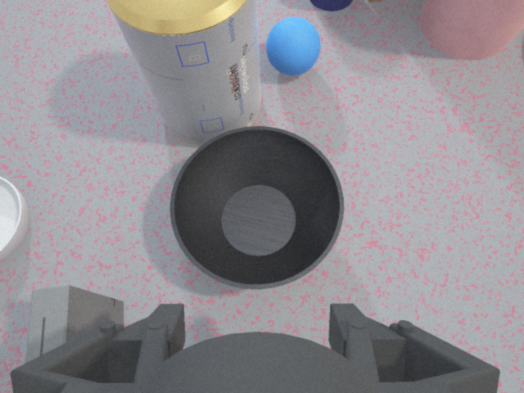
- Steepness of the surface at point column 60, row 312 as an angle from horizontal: 0°
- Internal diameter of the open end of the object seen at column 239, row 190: 3.7 in
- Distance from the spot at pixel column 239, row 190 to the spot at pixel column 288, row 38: 4.3 in
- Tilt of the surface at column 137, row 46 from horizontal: 89°
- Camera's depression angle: 68°
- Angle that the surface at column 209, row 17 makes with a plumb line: 46°
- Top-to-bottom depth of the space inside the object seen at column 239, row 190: 1.3 in
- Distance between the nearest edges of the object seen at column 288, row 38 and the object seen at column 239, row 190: 2.4 in
